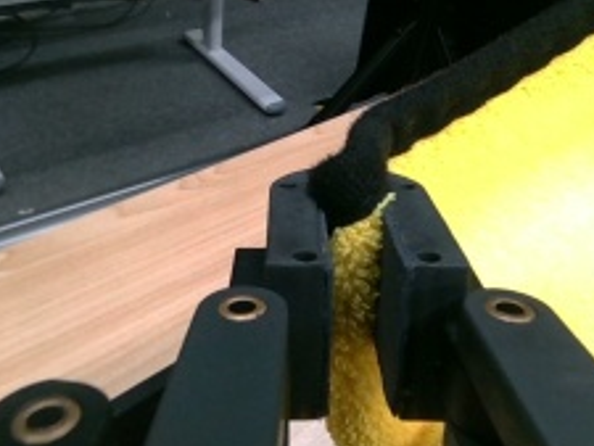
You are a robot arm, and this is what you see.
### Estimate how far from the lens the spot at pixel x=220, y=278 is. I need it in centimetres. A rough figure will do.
33 cm.

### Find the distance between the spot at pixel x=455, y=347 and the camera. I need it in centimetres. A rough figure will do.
7 cm.

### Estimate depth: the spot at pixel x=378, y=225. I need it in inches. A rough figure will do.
4 in.

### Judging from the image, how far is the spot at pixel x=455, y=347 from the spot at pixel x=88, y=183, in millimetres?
1298 mm.

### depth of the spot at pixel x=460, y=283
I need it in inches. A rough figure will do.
3 in.

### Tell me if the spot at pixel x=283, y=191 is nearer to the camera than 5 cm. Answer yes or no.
No.

